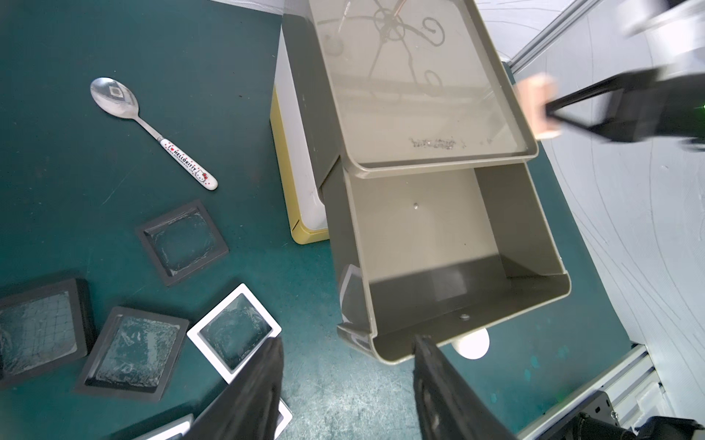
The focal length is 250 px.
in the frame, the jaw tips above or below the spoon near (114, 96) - Below
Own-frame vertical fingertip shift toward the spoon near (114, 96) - Up
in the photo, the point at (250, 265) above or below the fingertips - Above
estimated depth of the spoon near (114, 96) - 29 cm
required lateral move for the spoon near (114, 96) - Left
